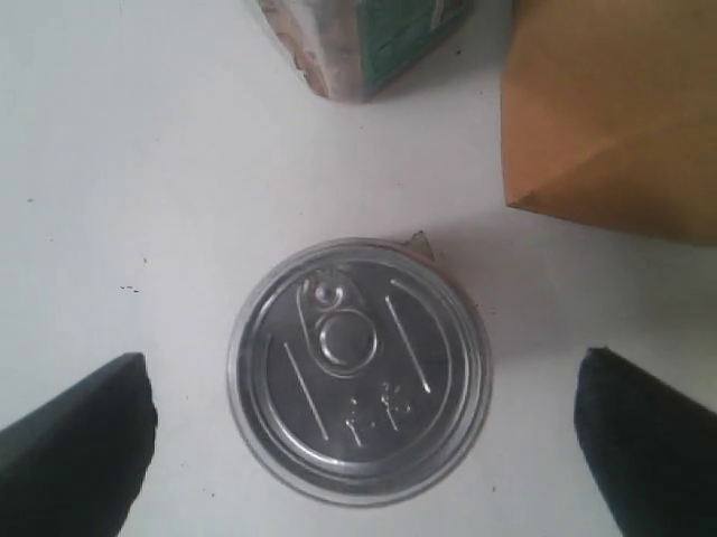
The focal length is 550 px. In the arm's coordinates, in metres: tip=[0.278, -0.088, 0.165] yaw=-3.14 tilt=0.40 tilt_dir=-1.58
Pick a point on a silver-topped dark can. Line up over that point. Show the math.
Silver-topped dark can: pixel (359, 373)
Spot straight below the gripper: (362, 362)
Offset right in the image: about -0.001 m
Offset up in the image: about -0.003 m
Image right, in the arm's axes = (cos(yaw), sin(yaw)) = (cos(-3.14), sin(-3.14)) = (-1.000, -0.002)
Image up, in the arm's axes = (-sin(yaw), cos(yaw)) = (0.002, -1.000)
Move = offset right * image right + offset up * image up = -0.001 * (-1.000, -0.002) + (-0.003) * (0.002, -1.000) = (0.001, 0.003) m
New position = tip + move = (0.278, -0.088) + (0.001, 0.003) = (0.279, -0.085) m
Distance to move = sqrt(0.001^2 + 0.003^2) = 0.003 m
Lined up already (within 0.02 m)? 0.003 < 0.02, so yes
